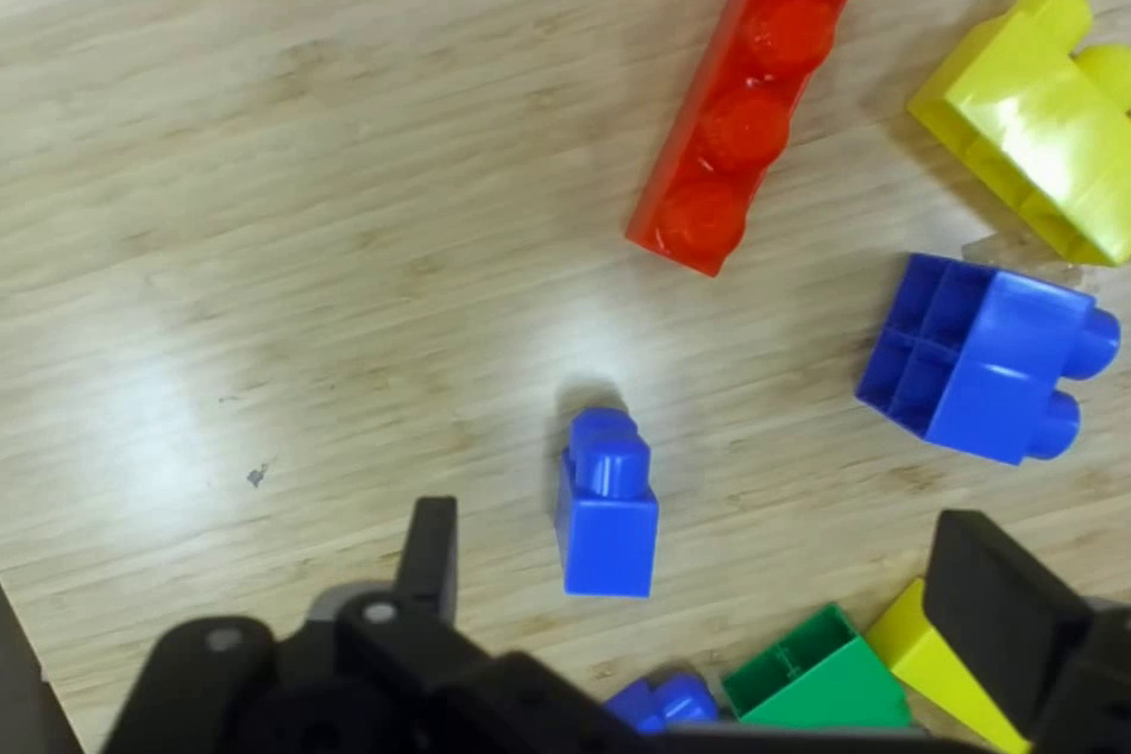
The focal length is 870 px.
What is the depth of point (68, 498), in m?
0.37
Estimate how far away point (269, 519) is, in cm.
37.5
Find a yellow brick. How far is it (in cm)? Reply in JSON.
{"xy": [1020, 105], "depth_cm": 30.1}
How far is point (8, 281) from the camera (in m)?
0.34
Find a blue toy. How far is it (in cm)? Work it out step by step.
Position in the image: (988, 333)
Endpoints: (954, 448), (1025, 277)
Apparent size = √((1025 - 954)² + (448 - 277)²) = 185 px
True size ≈ 6.2 cm
Distance = focal length · true size / apparent size = 870 · 6.2 / 185 = 29.2 cm
